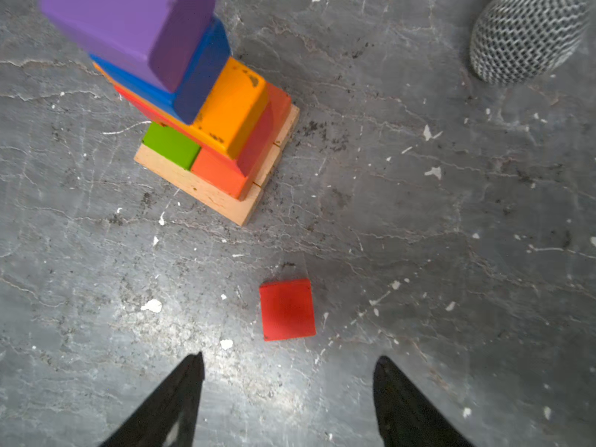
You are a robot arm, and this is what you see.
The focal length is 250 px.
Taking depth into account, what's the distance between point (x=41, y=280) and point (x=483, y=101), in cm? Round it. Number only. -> 31
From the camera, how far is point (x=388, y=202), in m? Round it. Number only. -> 0.16
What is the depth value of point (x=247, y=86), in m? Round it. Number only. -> 0.09
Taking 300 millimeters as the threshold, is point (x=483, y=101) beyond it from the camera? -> no
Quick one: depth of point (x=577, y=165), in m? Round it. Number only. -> 0.17
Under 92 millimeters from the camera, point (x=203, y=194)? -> no
